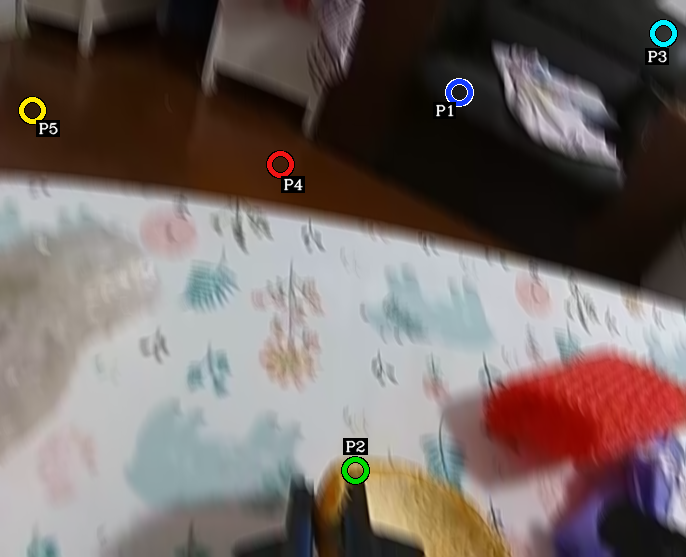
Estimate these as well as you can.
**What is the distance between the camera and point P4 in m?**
It's 1.33 metres away.

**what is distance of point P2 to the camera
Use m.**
Somewhere near 0.13 metres.

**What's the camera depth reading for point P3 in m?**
Around 1.37 metres.

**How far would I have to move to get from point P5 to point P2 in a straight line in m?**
Roughly 1.45 metres in a straight line.

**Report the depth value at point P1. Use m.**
About 1.20 metres.

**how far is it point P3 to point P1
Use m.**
Roughly 0.84 metres.

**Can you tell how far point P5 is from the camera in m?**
Roughly 1.22 metres.

